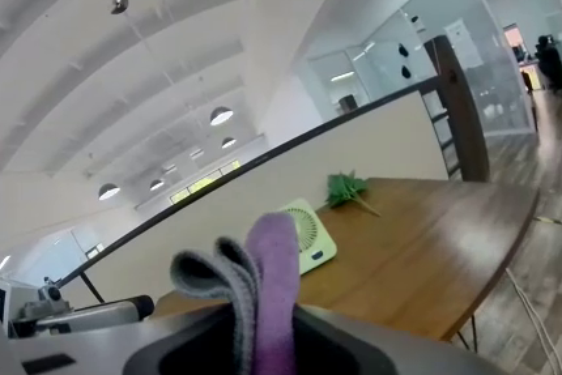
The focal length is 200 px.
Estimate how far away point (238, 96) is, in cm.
490.0
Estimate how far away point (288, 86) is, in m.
3.35
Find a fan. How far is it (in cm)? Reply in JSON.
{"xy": [318, 247], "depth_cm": 42.4}
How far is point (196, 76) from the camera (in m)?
3.65
